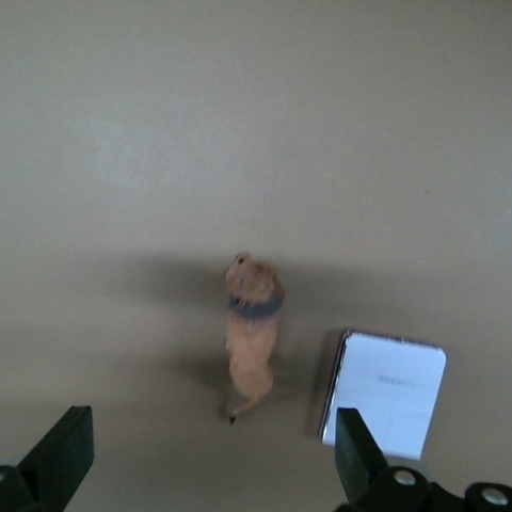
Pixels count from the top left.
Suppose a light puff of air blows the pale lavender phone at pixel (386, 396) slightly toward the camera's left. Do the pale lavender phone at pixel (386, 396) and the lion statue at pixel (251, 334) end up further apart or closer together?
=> closer together
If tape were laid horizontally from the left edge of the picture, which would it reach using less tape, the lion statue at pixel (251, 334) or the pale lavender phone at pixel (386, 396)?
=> the lion statue
